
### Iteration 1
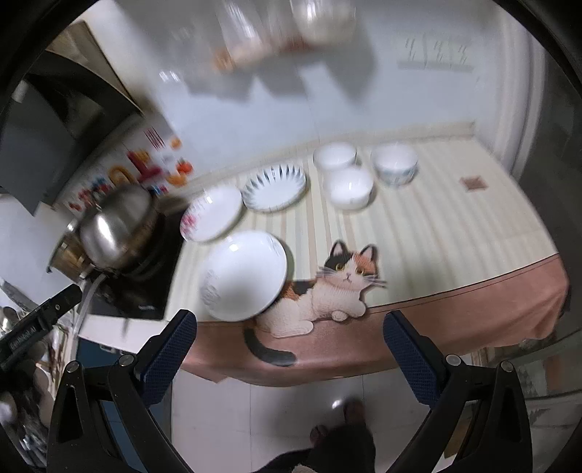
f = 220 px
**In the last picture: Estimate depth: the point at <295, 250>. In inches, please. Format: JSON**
{"estimate_in": 18.9}

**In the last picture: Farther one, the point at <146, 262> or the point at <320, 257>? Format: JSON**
{"estimate": "point at <146, 262>"}


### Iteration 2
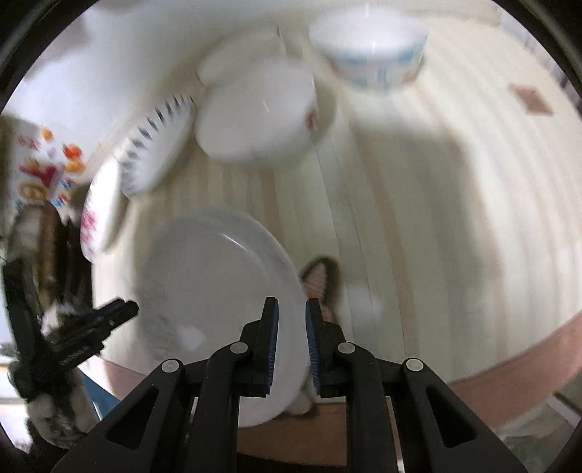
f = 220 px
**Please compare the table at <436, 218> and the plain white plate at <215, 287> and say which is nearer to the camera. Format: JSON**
{"estimate": "table"}

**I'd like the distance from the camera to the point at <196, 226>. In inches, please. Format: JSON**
{"estimate_in": 7.2}

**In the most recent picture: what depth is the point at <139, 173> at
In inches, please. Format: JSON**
{"estimate_in": 12.2}

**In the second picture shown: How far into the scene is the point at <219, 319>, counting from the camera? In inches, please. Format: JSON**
{"estimate_in": 7.5}


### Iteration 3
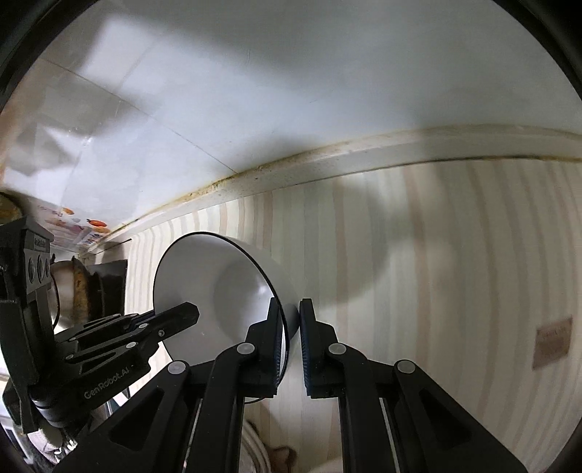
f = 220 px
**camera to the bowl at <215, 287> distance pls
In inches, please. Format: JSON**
{"estimate_in": 6.7}

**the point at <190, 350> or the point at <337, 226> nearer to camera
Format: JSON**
{"estimate": "point at <190, 350>"}

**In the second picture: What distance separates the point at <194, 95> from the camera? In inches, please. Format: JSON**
{"estimate_in": 11.6}

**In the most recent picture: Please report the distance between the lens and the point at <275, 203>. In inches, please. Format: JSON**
{"estimate_in": 11.4}


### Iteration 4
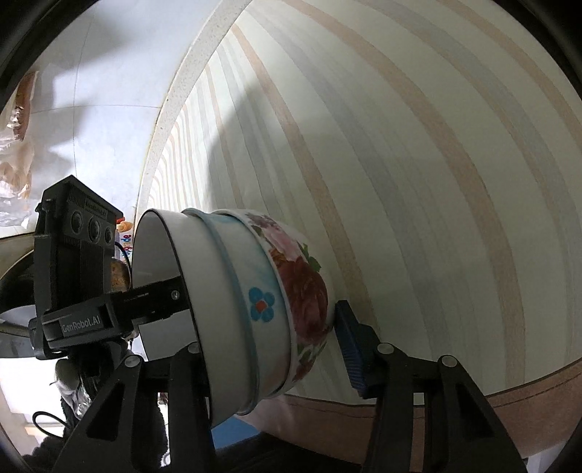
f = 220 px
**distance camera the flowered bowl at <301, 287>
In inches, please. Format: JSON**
{"estimate_in": 3.7}

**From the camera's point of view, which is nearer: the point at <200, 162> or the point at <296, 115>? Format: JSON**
{"estimate": "point at <296, 115>"}

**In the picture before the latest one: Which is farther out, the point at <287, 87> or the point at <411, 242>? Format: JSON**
{"estimate": "point at <411, 242>"}

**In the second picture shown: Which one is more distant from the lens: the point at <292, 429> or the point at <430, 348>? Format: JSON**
{"estimate": "point at <292, 429>"}

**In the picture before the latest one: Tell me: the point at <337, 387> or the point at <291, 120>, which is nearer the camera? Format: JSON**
{"estimate": "point at <337, 387>"}

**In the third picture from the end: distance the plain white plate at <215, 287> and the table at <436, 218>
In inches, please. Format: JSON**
{"estimate_in": 7.7}

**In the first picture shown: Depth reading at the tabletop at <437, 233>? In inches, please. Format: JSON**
{"estimate_in": 15.6}

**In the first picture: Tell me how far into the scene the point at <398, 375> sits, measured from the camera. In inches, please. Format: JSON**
{"estimate_in": 33.2}

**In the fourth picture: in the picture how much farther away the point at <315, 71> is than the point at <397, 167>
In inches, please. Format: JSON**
{"estimate_in": 1.0}

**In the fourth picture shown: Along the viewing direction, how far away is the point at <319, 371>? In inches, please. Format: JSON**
{"estimate_in": 6.0}

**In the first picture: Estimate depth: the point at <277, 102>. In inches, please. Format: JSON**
{"estimate_in": 20.1}

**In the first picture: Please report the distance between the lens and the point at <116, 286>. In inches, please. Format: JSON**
{"estimate_in": 24.0}

